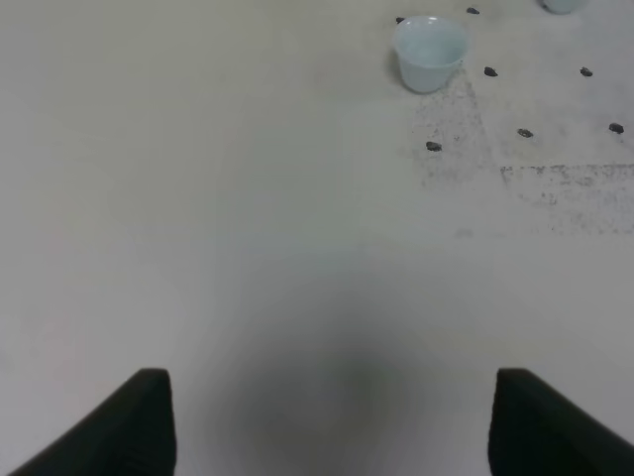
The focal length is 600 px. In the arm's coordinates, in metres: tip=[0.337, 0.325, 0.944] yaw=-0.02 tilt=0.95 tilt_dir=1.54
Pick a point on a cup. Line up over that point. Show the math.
Cup: at (430, 44)
Going straight down, the gripper lands: below the picture
Error right in the picture ≈ 0.086 m
Error up in the picture ≈ 0.335 m
Picture right, in the arm's axes = (cos(yaw), sin(yaw)) = (cos(-0.02), sin(-0.02)) = (1.000, -0.020)
Picture up, in the arm's axes = (-sin(yaw), cos(yaw)) = (0.020, 1.000)
Move = error right × picture right + error up × picture up = 0.086 × (1.000, -0.020) + 0.335 × (0.020, 1.000) = (0.093, 0.333) m
Target = tip + move = (0.337, 0.325) + (0.093, 0.333) = (0.430, 0.658) m
Distance to move = √(0.093² + 0.333²) = 0.346 m
Lined up before the move (within 0.02 m)? 0.346 ≥ 0.02, so no
